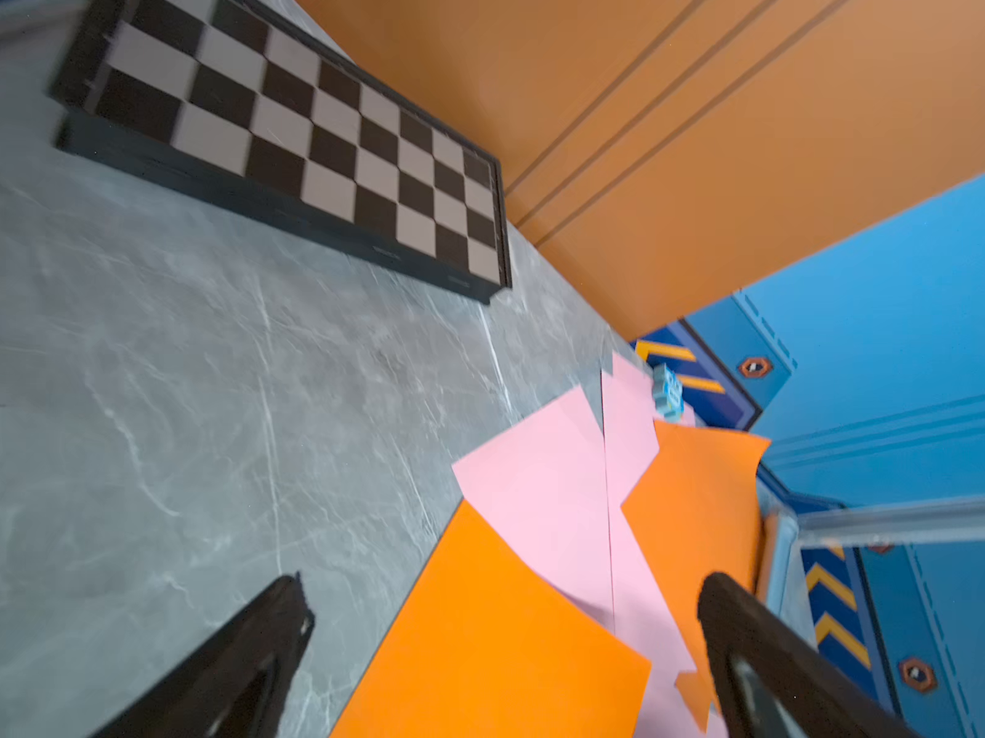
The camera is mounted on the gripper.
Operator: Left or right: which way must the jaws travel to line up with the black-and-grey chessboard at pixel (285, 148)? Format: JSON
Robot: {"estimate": "left"}
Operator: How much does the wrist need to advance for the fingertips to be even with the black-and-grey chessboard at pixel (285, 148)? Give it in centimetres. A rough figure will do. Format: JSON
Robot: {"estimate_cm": 26}
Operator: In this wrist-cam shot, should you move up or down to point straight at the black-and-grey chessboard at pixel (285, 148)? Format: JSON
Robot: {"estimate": "up"}
